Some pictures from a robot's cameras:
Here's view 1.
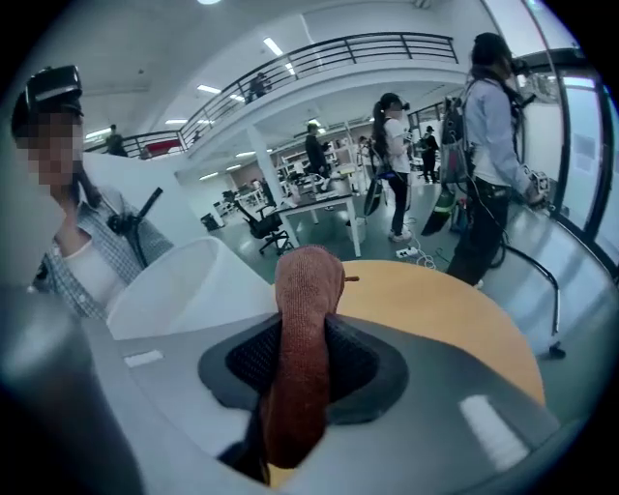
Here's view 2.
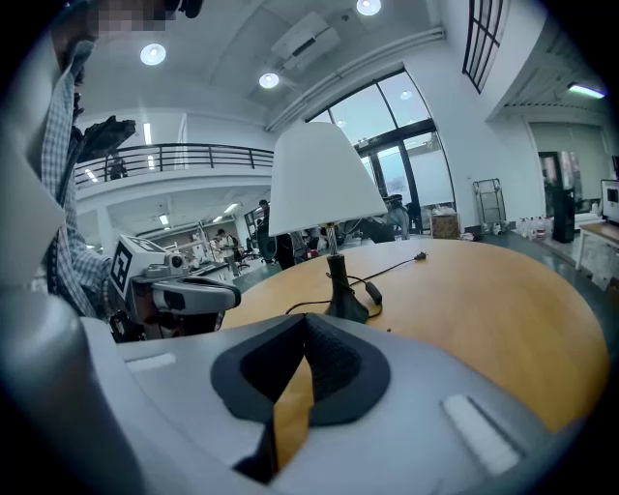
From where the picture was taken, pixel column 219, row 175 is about 305.1 cm away.
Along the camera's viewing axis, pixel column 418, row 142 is 249.8 cm out.
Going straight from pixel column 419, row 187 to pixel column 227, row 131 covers 512.1 cm.
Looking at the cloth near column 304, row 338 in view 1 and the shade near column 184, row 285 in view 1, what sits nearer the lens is the cloth.
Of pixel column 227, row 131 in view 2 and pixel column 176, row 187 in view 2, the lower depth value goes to pixel column 176, row 187 in view 2.
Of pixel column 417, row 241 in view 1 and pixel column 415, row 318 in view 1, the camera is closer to pixel column 415, row 318 in view 1.
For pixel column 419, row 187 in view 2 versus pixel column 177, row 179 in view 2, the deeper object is pixel column 419, row 187 in view 2.
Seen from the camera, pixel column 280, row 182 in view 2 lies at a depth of 20.9 cm.
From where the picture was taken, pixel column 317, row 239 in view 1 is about 218.2 cm away.
